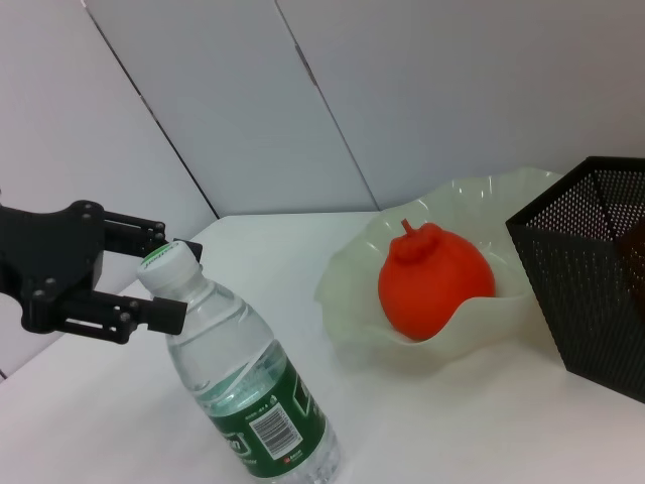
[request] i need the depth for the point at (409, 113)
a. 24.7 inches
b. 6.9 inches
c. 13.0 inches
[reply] a.
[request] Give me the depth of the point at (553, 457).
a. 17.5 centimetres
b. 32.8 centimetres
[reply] b.
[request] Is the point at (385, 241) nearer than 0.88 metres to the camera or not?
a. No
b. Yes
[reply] b.
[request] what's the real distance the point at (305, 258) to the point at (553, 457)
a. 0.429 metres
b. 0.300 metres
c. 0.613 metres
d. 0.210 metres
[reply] a.
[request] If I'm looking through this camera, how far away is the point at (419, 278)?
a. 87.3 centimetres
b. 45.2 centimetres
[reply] b.
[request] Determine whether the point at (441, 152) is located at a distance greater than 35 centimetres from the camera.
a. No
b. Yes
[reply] b.
